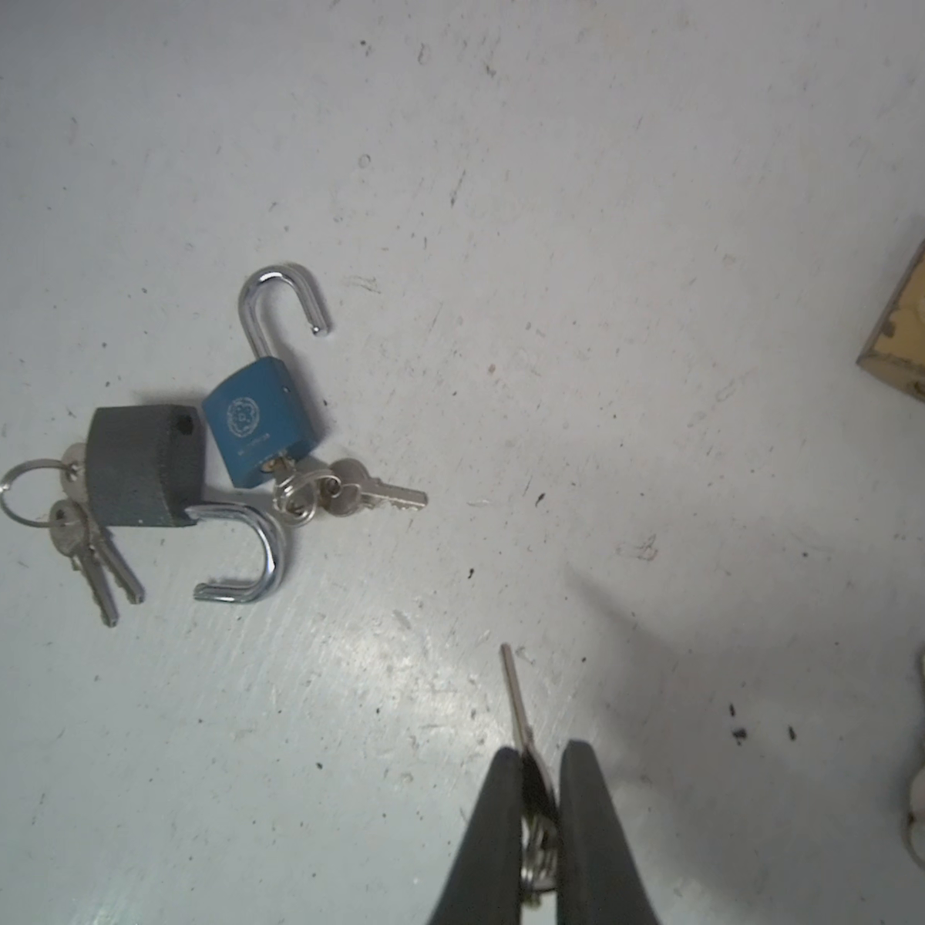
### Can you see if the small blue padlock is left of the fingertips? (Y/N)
Y

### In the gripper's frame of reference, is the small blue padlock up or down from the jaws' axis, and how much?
Up 1.7 inches

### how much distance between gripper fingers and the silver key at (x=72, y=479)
Approx. 6.5 inches

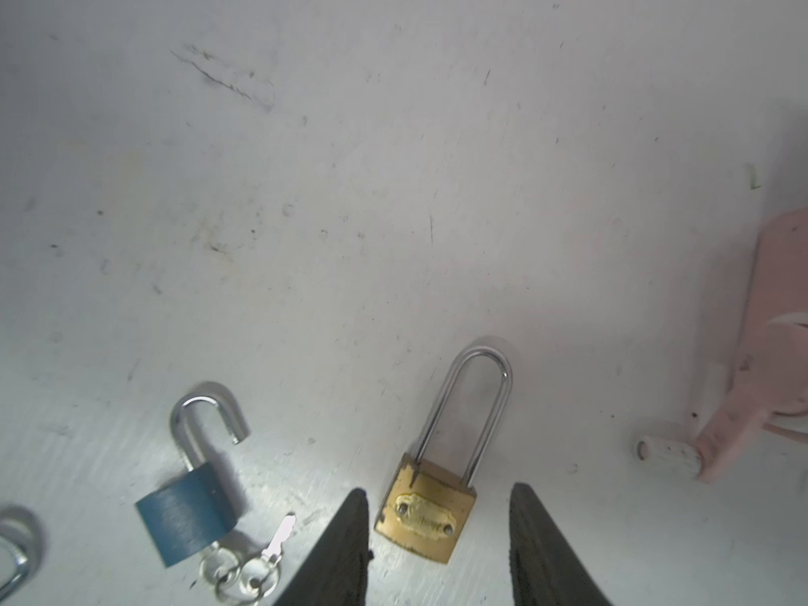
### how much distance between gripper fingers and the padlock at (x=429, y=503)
Approx. 1.1 inches

